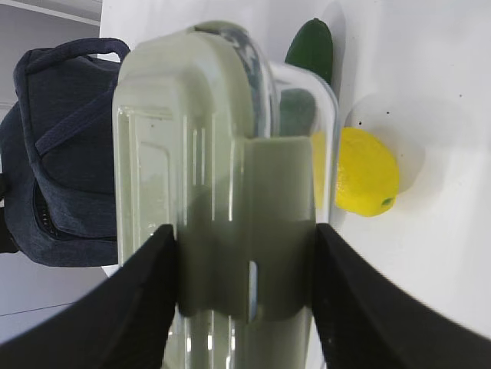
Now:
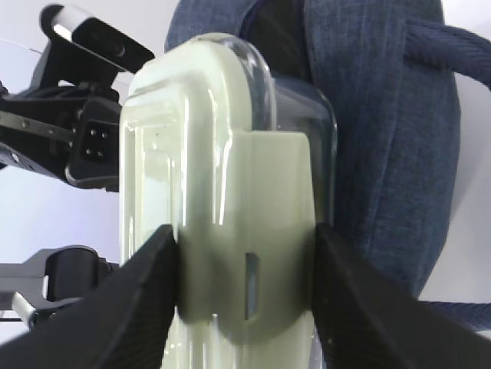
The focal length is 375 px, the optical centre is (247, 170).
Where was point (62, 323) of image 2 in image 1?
on the gripper
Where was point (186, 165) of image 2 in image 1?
moved
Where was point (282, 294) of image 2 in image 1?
moved
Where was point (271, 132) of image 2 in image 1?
moved
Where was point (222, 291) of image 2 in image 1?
moved
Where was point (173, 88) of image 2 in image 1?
moved
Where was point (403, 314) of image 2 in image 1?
on the gripper
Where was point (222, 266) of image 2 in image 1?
moved
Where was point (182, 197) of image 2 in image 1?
moved
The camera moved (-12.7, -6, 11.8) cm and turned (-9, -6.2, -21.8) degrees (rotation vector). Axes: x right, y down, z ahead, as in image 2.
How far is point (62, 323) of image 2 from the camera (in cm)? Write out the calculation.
In image 1: it moves with the camera, so can't triangulate
Depth by eye ≈ 6.9 cm
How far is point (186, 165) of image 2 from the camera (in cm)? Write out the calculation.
In image 1: it moved, so can't triangulate
Depth by eye ≈ 10.1 cm
